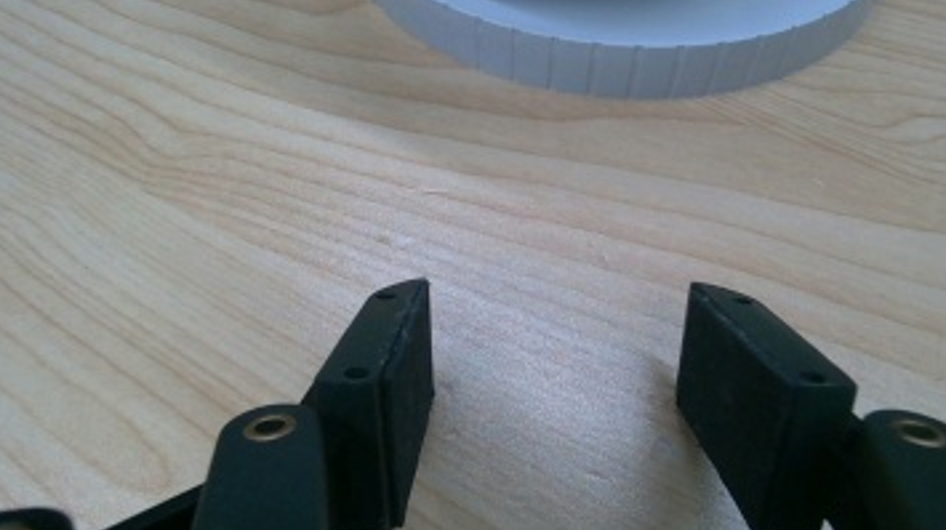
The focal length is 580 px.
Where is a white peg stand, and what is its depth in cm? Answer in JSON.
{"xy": [616, 43], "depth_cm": 13.7}
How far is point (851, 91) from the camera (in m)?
0.151
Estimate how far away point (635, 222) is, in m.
0.128
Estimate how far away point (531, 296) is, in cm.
11.9
